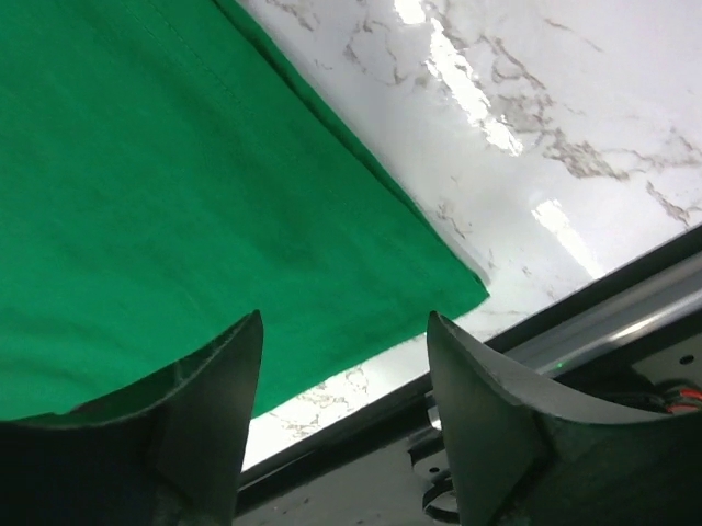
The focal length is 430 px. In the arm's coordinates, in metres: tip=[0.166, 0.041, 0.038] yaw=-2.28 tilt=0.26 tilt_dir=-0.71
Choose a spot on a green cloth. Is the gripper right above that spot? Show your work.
Green cloth: at (187, 192)
Spot straight below the gripper: (343, 273)
Offset right in the picture ≈ -0.055 m
Offset up in the picture ≈ 0.037 m
Picture right, in the arm's axes = (cos(yaw), sin(yaw)) = (cos(-2.28), sin(-2.28)) = (-0.651, -0.759)
Picture up, in the arm's axes = (-sin(yaw), cos(yaw)) = (0.759, -0.651)
Move = offset right × picture right + offset up × picture up = -0.055 × (-0.651, -0.759) + 0.037 × (0.759, -0.651) = (0.064, 0.018) m
Goal = tip + move = (0.166, 0.041) + (0.064, 0.018) = (0.230, 0.059) m
Distance to move = √(0.064² + 0.018²) = 0.066 m
Lined up (within 0.02 m)? 0.066 ≥ 0.02, so no
